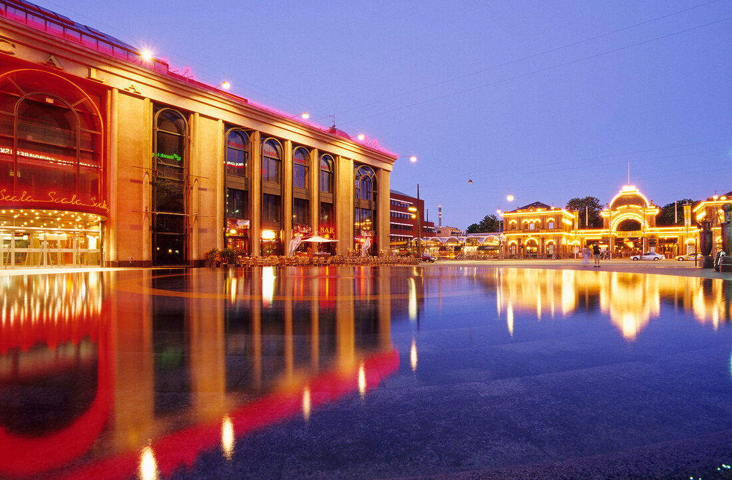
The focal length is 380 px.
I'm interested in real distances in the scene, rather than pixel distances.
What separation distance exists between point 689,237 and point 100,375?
9552 centimetres

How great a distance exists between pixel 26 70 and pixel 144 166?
836cm

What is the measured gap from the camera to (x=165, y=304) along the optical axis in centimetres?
877

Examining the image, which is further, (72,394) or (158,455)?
(72,394)

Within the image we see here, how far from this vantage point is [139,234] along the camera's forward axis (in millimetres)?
27625

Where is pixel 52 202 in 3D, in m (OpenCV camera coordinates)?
(-19.05, -2.27, 22.83)

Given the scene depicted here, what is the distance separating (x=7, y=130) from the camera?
78.3 feet

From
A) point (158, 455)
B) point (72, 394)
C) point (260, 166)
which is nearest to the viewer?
point (158, 455)

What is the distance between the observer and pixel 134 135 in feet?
90.9

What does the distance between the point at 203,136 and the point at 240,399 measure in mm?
33272

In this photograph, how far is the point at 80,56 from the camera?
989 inches

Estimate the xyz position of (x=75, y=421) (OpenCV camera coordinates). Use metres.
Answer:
(-2.09, 1.31, 2.71)

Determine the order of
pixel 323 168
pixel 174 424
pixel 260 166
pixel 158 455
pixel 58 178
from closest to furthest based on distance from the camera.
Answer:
1. pixel 158 455
2. pixel 174 424
3. pixel 58 178
4. pixel 260 166
5. pixel 323 168

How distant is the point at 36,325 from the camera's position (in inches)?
247

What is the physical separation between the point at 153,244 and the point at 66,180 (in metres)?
7.04

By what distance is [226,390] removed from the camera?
3.35 meters

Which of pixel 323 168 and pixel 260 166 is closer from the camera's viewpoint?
pixel 260 166

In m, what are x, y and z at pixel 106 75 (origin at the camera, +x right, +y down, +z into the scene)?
(-18.30, -11.60, 26.48)

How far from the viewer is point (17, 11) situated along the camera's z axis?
26.6m

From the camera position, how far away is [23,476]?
2029 mm

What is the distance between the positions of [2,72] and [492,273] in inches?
1270

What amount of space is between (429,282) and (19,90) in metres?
28.6

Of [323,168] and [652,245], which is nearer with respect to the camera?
[323,168]
